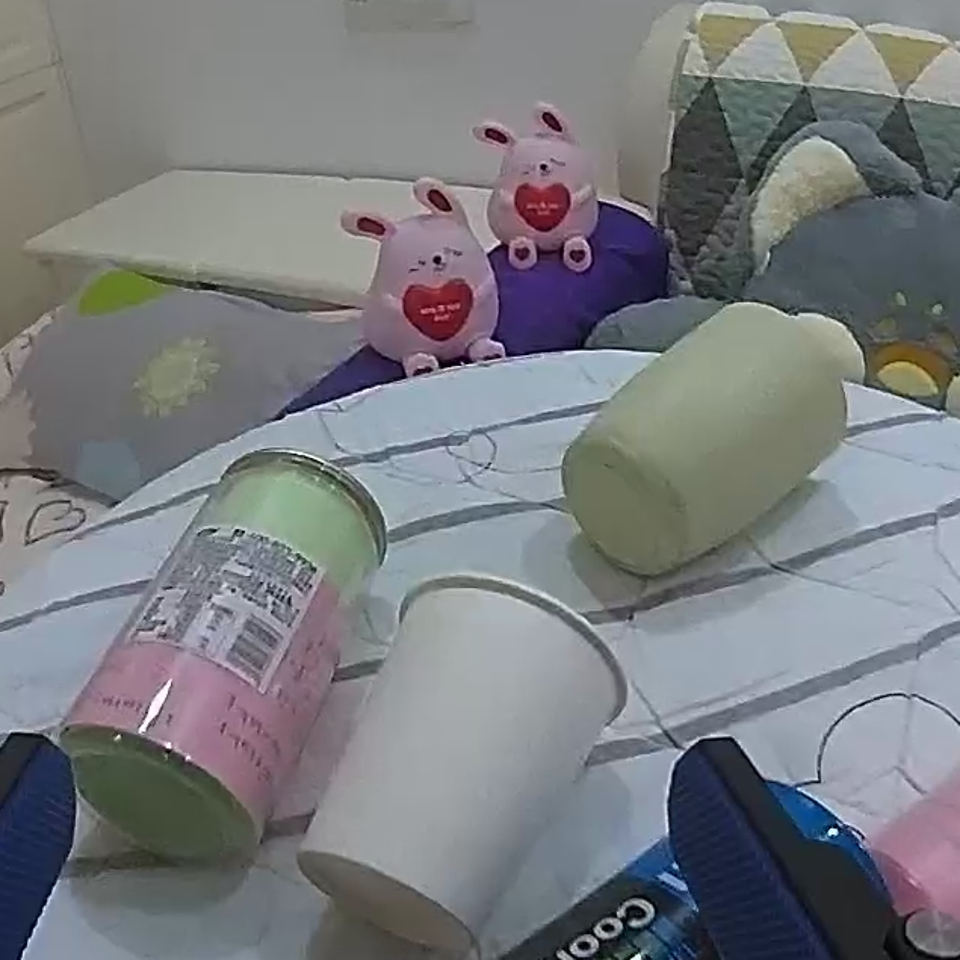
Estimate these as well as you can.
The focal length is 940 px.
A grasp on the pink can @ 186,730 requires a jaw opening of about 2.5 inches.
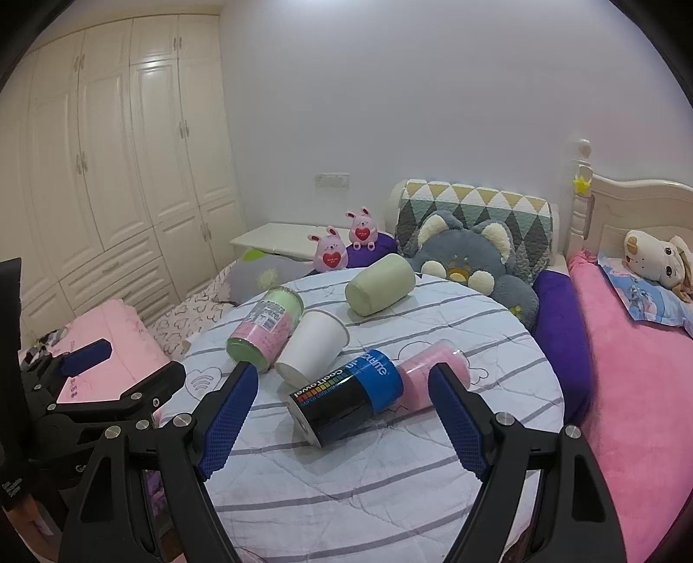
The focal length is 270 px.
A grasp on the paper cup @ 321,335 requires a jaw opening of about 2.3 inches.
